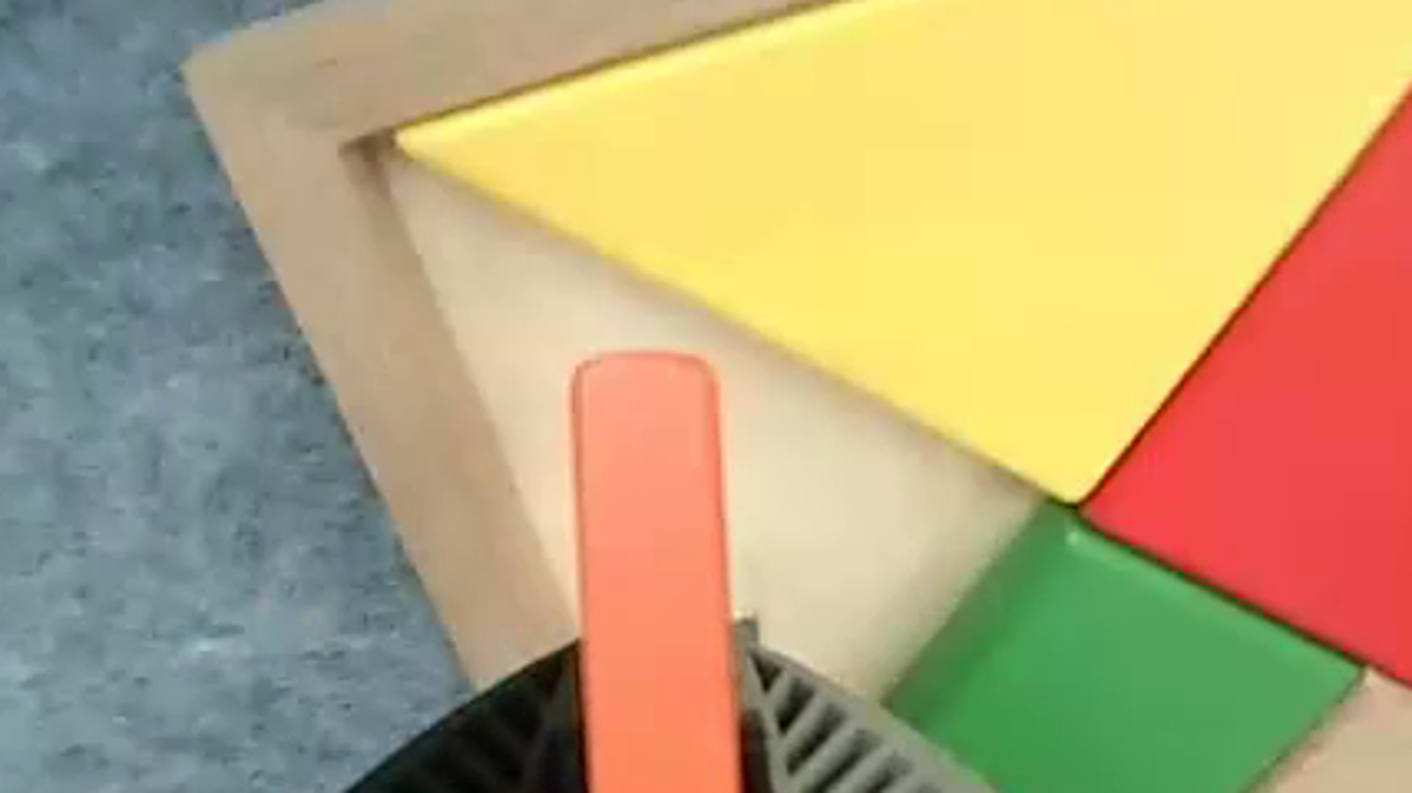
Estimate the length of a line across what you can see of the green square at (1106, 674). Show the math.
True span ~ 3.6 cm
Opposite edges: (984, 576), (1252, 792)
Span in the image = sqrt((1252 - 984)**2 + (792 - 576)**2) = 344 px
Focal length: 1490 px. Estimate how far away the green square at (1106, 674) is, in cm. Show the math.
Depth = focal length * true span / span in the image = 1490 * 3.6 / 344 = 15.6 cm
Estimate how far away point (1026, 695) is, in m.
0.147
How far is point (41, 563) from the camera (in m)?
0.153
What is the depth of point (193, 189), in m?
0.133
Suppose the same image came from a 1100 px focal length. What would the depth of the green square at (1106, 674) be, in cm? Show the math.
Depth = focal length * true span / span in the image = 1100 * 3.6 / 344 = 11.5 cm
